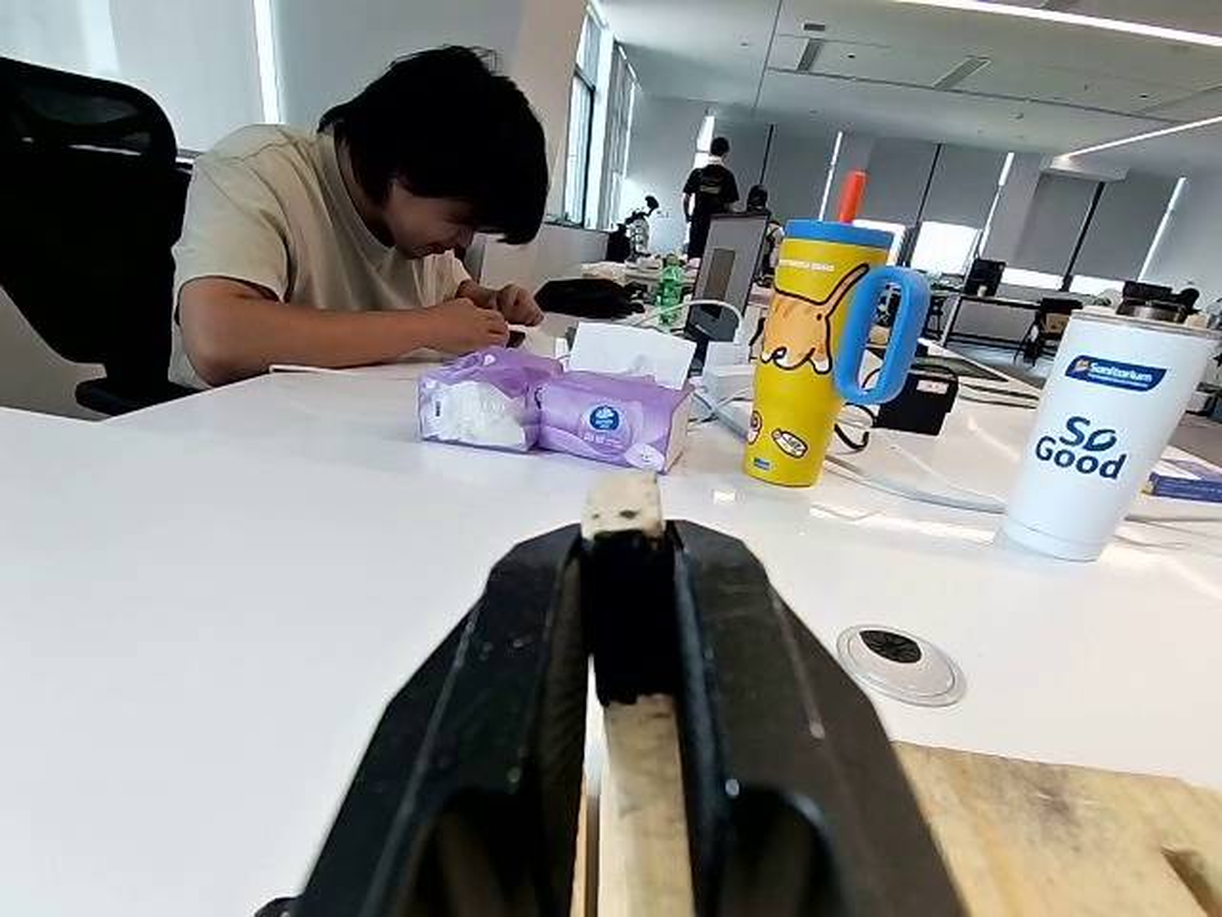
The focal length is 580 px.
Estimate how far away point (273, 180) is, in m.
0.695
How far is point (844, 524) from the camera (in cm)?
39.6
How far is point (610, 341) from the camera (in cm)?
50.6
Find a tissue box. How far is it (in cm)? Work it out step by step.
Pixel: (625, 421)
Edges: (607, 462), (619, 376)
Size in pixels = √((619 − 607)² + (462 − 376)²) = 87 px
Actual size ≈ 6.6 cm
Distance from the camera = focal length × actual size ÷ size in pixels = 580 × 6.6 ÷ 87 = 44.0 cm
